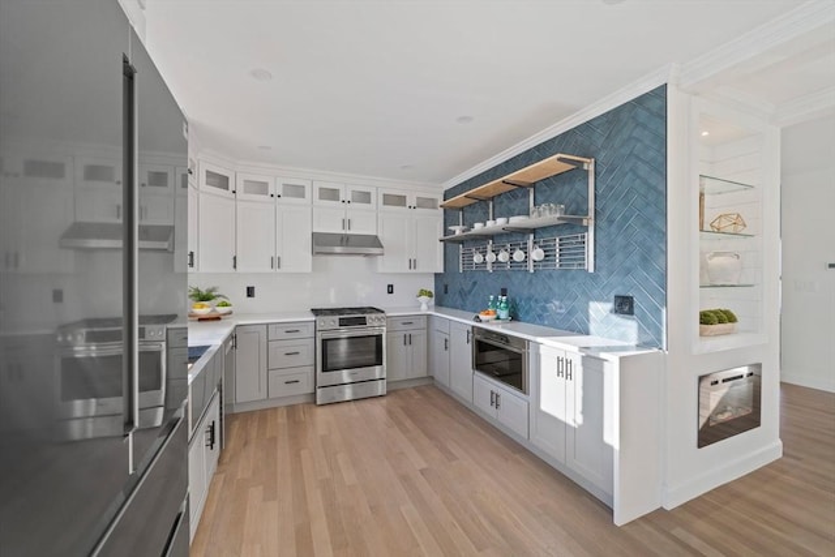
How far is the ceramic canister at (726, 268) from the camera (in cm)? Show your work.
Edge pixels: (706, 268), (742, 268)
Actual size ≈ 24.9 cm
Size in pixels = 742 − 706 = 36 px
Focal length ≈ 360 px
Distance = focal length × actual size ÷ size in pixels = 360 × 24.9 ÷ 36 = 249.0 cm
